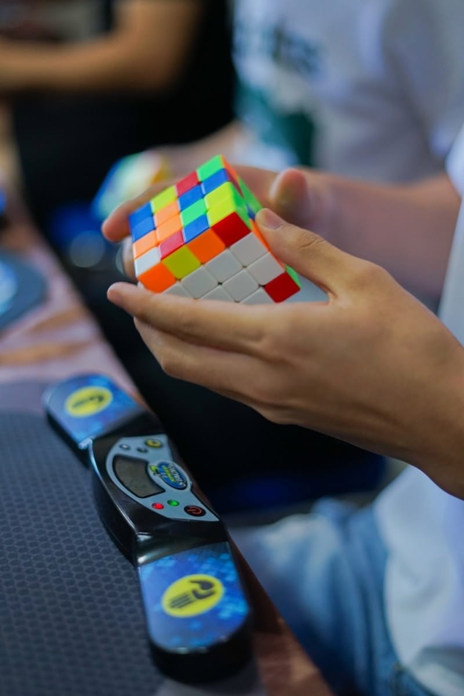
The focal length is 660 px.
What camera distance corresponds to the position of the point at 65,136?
1.41m

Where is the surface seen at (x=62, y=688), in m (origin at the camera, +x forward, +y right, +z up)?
(0.31, -0.08, -0.16)

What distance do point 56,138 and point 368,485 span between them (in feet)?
3.22

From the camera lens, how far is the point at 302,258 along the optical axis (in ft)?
1.23

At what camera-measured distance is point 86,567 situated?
372 millimetres

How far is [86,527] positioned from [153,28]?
4.74ft

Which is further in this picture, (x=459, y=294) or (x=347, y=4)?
(x=347, y=4)

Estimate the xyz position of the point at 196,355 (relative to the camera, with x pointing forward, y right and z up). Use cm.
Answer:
(38, -2, 0)

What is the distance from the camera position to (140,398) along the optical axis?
0.56 metres

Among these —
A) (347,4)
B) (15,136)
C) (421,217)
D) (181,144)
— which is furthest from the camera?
(181,144)

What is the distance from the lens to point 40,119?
4.61 ft

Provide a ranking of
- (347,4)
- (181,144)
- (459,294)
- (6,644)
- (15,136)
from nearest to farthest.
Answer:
(6,644)
(459,294)
(347,4)
(15,136)
(181,144)

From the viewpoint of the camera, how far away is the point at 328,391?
14.0 inches

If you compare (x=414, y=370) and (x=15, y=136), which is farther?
(x=15, y=136)

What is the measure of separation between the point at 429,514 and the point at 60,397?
1.03ft

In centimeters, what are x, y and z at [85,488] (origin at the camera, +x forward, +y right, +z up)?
(43, -10, -9)

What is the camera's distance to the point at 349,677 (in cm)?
53

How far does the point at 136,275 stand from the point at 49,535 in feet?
0.55

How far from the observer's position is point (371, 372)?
13.7 inches

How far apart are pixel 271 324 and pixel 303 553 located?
31 centimetres

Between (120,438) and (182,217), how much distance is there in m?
0.15

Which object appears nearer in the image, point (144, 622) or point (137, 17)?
point (144, 622)

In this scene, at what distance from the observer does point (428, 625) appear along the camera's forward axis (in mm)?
490
